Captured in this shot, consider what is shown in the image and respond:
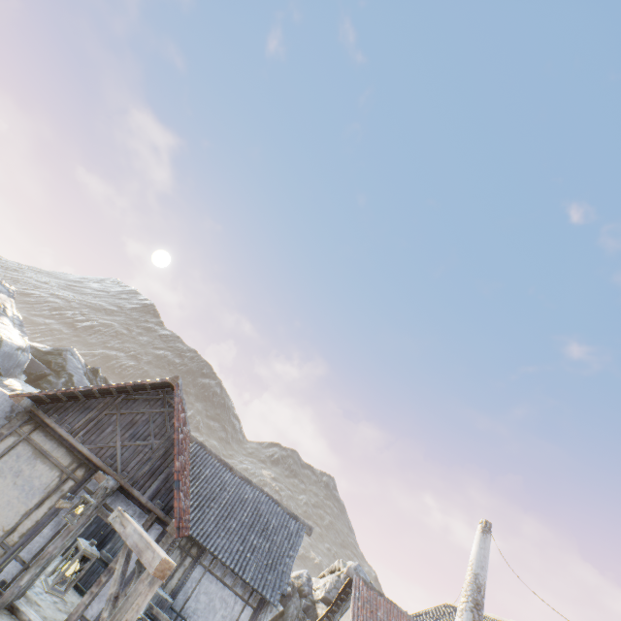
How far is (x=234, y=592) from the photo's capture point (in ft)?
40.0

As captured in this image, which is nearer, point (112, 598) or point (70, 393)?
point (112, 598)

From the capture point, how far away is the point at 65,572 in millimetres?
4043

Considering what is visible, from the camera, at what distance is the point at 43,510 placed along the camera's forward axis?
26.9 feet

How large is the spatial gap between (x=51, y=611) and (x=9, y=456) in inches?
167

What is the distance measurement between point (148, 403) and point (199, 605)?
842cm

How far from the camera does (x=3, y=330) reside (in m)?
18.6

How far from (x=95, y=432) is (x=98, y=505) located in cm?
196

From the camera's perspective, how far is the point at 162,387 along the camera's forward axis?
10.3m

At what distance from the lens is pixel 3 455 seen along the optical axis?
339 inches

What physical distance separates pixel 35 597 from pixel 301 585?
18239 mm

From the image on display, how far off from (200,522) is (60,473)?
6255 millimetres

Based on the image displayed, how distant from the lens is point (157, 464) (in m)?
9.21

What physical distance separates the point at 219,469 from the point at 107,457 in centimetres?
761

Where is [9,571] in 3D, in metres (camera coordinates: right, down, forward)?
(-7.24, 6.29, 7.46)

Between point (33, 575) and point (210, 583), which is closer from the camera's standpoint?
point (33, 575)

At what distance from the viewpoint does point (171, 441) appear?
9594 millimetres

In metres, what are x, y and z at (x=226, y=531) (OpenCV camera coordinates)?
(-3.52, 9.25, 13.02)

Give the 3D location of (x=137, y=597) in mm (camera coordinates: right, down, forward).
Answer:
(-1992, 3297, 3570)

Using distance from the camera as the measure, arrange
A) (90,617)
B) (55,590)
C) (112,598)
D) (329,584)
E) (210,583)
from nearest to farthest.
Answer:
(112,598)
(55,590)
(90,617)
(210,583)
(329,584)

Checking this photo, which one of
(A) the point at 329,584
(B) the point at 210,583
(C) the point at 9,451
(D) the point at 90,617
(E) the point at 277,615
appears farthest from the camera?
(A) the point at 329,584

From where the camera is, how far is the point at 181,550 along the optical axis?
492 inches

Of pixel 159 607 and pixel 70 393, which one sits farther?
pixel 159 607
